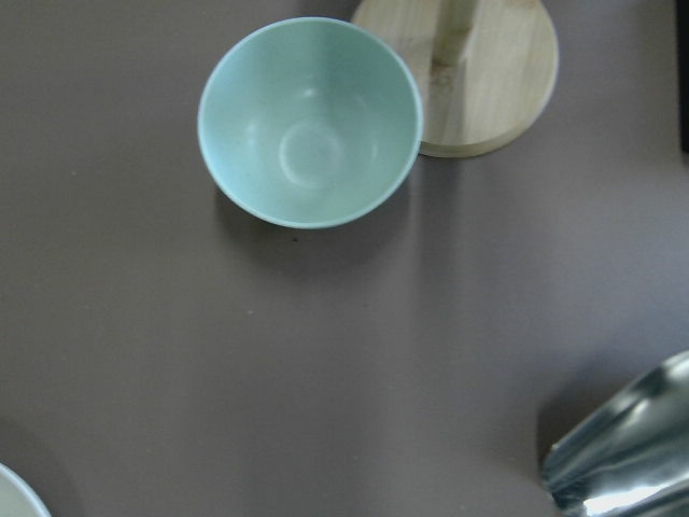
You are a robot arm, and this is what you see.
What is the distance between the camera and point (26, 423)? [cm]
Roughly 33.4 centimeters.
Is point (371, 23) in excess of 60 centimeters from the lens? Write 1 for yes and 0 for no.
0
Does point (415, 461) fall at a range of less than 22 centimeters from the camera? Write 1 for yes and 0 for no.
0
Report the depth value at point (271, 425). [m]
Roughly 0.325 meters.
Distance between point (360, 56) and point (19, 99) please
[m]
Roughly 0.261 meters.
